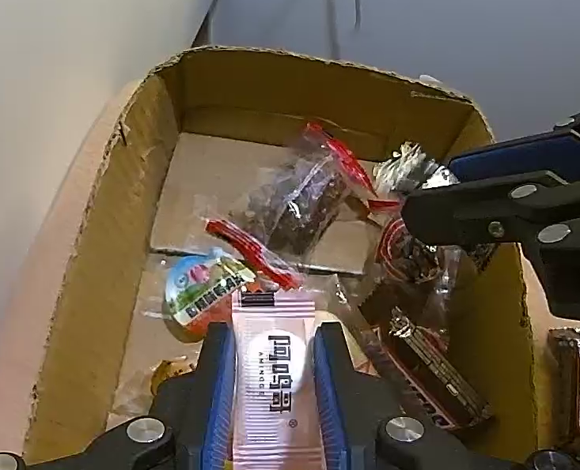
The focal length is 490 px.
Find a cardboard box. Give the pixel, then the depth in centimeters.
(93, 240), 17.5 cm

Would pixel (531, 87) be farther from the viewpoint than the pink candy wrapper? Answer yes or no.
Yes.

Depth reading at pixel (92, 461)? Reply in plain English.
Pixel (92, 461) sits 6.9 cm from the camera.

